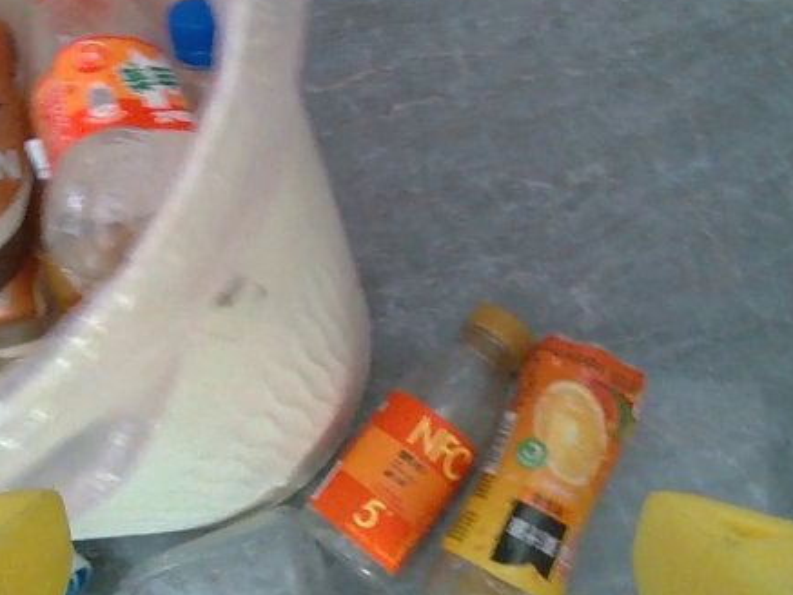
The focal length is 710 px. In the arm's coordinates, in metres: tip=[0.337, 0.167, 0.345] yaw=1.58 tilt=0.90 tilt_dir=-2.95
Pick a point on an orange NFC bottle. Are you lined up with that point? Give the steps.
Orange NFC bottle: at (420, 470)
Where the gripper would land if it went straight down: (477, 560)
Gap right in the image ≈ -0.027 m
Gap up in the image ≈ 0.041 m
Image right, in the arm's axes = (cos(yaw), sin(yaw)) = (cos(1.58), sin(1.58)) = (-0.009, 1.000)
Image up, in the arm's axes = (-sin(yaw), cos(yaw)) = (-1.000, -0.009)
Move = gap right · image right + gap up · image up = -0.027 · (-0.009, 1.000) + 0.041 · (-1.000, -0.009) = (-0.041, -0.027) m
Goal = tip + move = (0.337, 0.167) + (-0.041, -0.027) = (0.296, 0.140) m
Distance to move = √((-0.041)² + (-0.027)²) = 0.049 m
Lined up (within 0.02 m)? 0.049 ≥ 0.02, so no
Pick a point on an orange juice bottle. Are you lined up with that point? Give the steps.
Orange juice bottle: at (547, 490)
Where the gripper would land if it went straight down: (477, 560)
Gap right in the image ≈ 0.034 m
Gap up in the image ≈ 0.031 m
Image right, in the arm's axes = (cos(yaw), sin(yaw)) = (cos(1.58), sin(1.58)) = (-0.009, 1.000)
Image up, in the arm's axes = (-sin(yaw), cos(yaw)) = (-1.000, -0.009)
Move = gap right · image right + gap up · image up = 0.034 · (-0.009, 1.000) + 0.031 · (-1.000, -0.009) = (-0.031, 0.034) m
Goal = tip + move = (0.337, 0.167) + (-0.031, 0.034) = (0.306, 0.201) m
Distance to move = √((-0.031)² + 0.034²) = 0.046 m
Lined up (within 0.02 m)? 0.046 ≥ 0.02, so no
